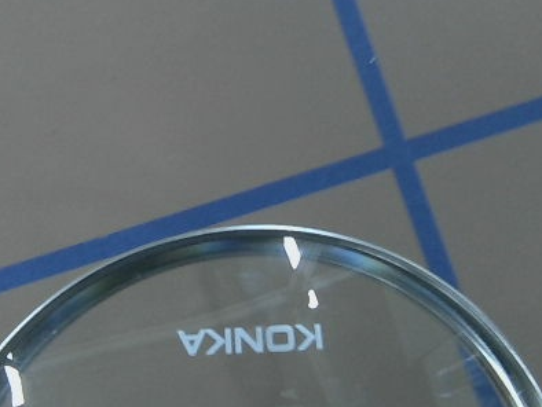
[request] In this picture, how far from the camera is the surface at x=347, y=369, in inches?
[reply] 8.4 inches
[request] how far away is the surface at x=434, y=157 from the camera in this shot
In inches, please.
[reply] 11.2 inches
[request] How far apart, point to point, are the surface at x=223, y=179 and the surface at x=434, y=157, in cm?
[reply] 9.2 centimeters
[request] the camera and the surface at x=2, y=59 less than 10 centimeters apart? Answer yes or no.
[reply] no
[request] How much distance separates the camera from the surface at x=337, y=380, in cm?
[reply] 21.3 centimeters
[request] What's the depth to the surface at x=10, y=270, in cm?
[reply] 27.0 centimeters
